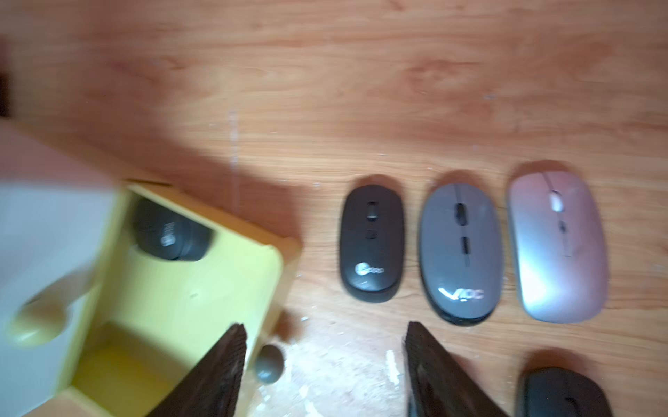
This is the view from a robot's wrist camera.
<question>If the robot exchanged the positions of the silver mouse near (558, 242) and the black mouse near (372, 242), would the silver mouse near (558, 242) appear on the left or right of the black mouse near (372, 242)?</question>
<answer>left</answer>
<question>If the black mouse near (372, 242) and the silver mouse near (558, 242) swapped places, which way would the silver mouse near (558, 242) have to move across the image, left or right?</question>
<answer>left</answer>
<question>Hand placement for shoving the dark grey mouse near (461, 253) away from the gripper: left or right side of it, from the camera's view?</question>
<answer>left</answer>
